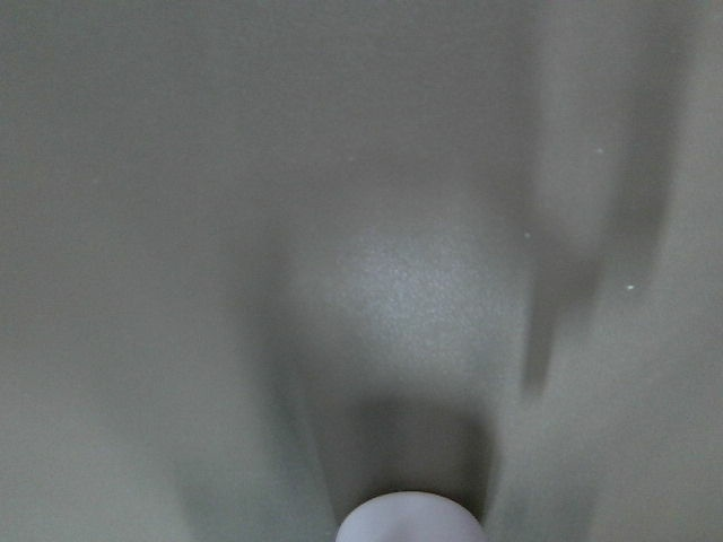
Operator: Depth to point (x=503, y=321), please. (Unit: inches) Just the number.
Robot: 6.3
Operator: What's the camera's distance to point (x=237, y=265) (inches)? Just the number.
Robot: 6.0
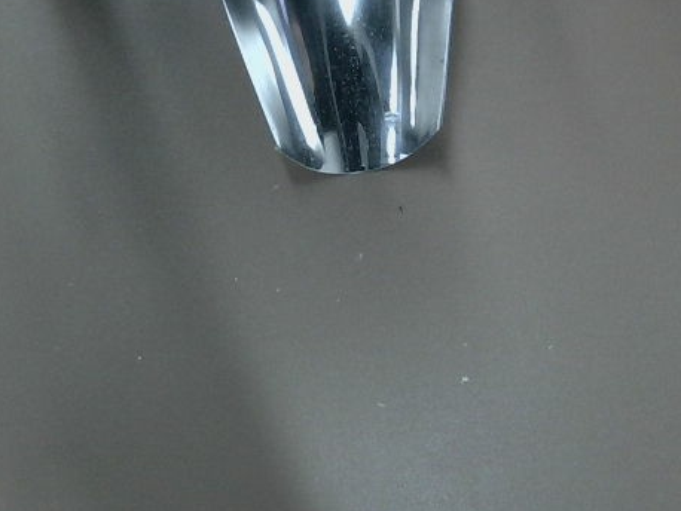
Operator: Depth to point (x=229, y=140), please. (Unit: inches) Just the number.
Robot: 11.7
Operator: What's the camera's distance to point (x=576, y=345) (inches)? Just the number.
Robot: 12.1
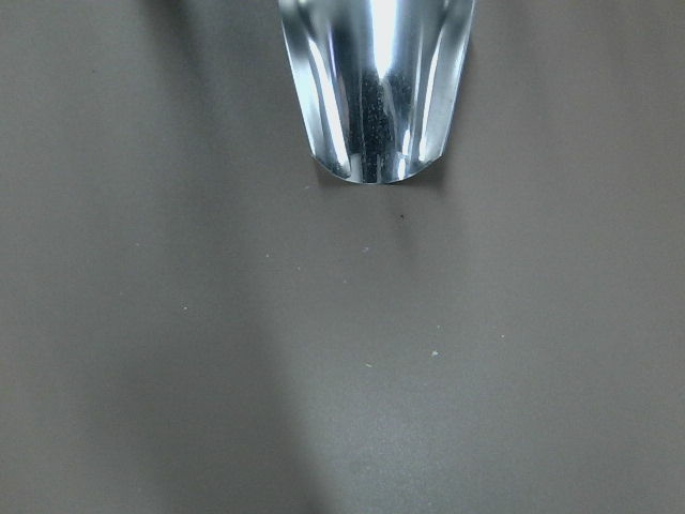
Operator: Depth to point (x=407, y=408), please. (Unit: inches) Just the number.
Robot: 11.2
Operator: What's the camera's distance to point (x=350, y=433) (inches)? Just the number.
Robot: 11.2
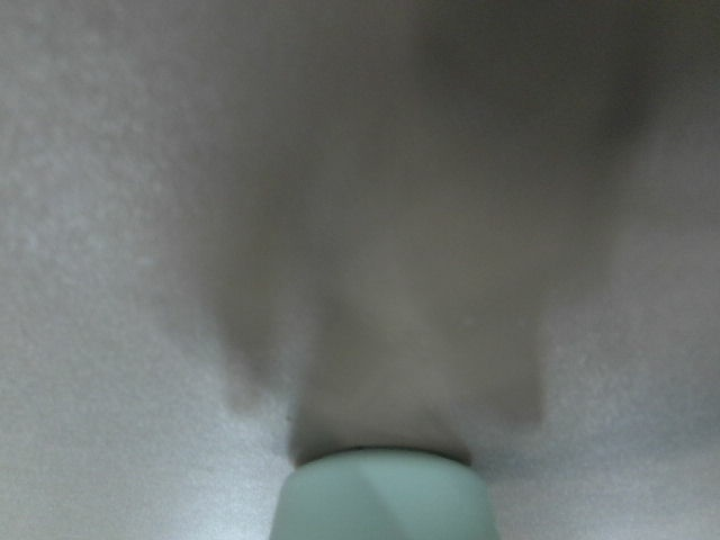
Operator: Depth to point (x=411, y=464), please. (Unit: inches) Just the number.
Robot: 5.1
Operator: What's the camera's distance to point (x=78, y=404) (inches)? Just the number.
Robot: 4.5
